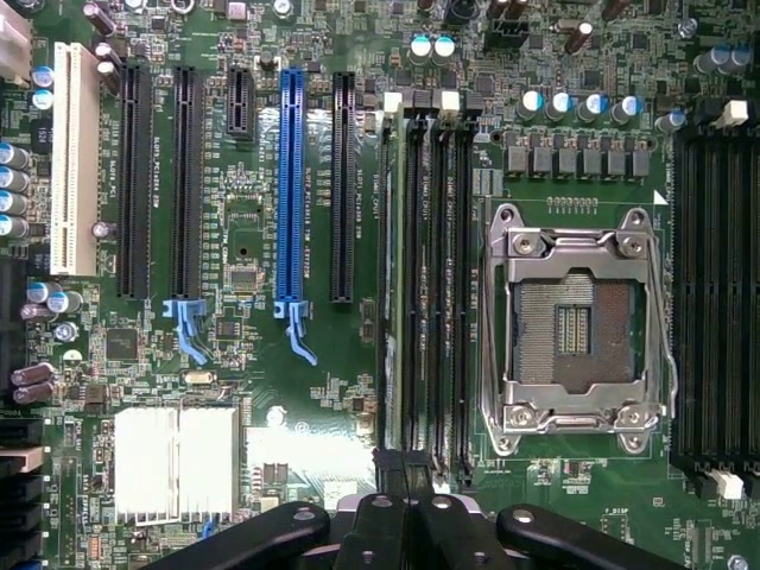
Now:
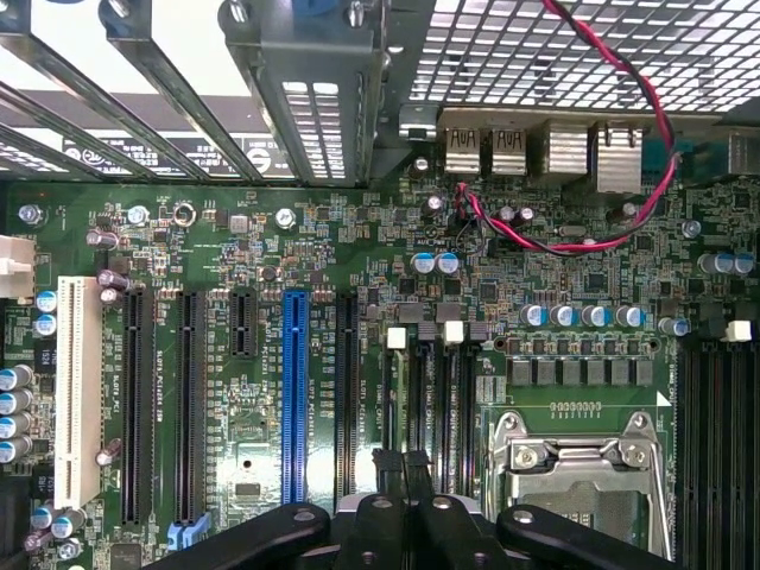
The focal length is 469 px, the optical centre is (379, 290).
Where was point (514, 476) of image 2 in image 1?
[511, 261]
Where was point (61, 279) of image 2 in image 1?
[57, 46]
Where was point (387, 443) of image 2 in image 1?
[385, 236]
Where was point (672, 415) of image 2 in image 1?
[669, 214]
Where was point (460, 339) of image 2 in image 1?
[456, 108]
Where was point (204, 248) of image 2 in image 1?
[202, 37]
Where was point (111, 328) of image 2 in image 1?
[108, 113]
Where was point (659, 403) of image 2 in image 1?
[656, 201]
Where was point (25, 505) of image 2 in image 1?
[21, 278]
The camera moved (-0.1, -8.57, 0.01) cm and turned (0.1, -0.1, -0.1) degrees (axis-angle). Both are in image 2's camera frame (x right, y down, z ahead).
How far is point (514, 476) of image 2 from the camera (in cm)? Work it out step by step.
Match in image 1: (511, 261)
Lens distortion: small
With the camera's turn undone = (511, 261) rotated by (-0.1, 0.1, 0.1) degrees = (512, 262)
Shift in y = 262 - 476 = -214 px
Pixels from centre = 262 - 290 = -28 px
Depth = (focal length · move down - pixels from centre · move ahead) / shift = (469 · (-8.57) - (-28) · 0.01) / (-214) = (-4019.33 - (-0.28)) / (-214) = -4019.05 / (-214) = 18.8 cm
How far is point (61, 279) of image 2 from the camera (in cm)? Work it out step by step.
Match in image 1: (57, 46)
Lens distortion: small
With the camera's turn undone = (57, 46) rotated by (-0.1, 0.1, 0.1) degrees = (59, 47)
Shift in y = 47 - 279 = -232 px
Pixels from centre = 47 - 290 = -243 px
Depth = (focal length · move down - pixels from centre · move ahead) / shift = (469 · (-8.57) - (-243) · 0.01) / (-232) = (-4019.33 - (-2.43)) / (-232) = -4016.9 / (-232) = 17.3 cm
